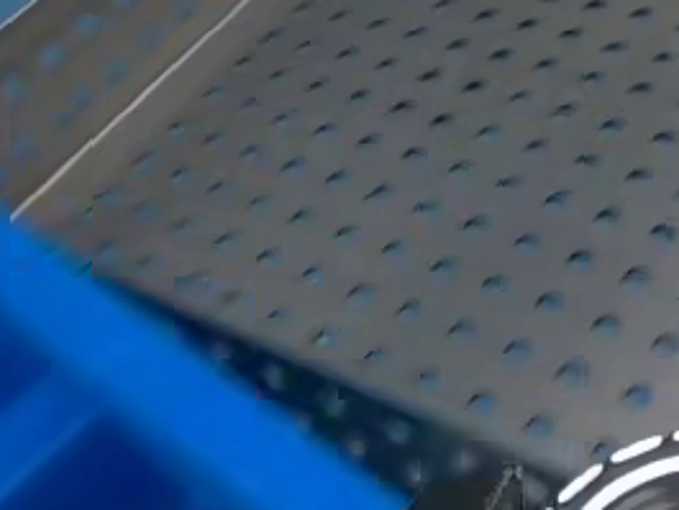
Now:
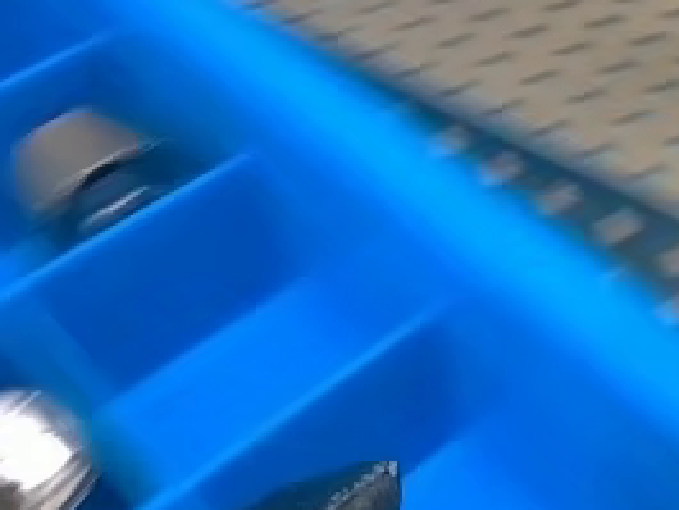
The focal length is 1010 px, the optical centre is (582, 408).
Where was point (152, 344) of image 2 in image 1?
out of view
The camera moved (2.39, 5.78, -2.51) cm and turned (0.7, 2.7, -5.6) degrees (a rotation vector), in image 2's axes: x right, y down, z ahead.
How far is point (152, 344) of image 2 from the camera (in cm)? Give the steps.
Same point in image 1: out of view, so can't triangulate
Depth ≈ 18.9 cm
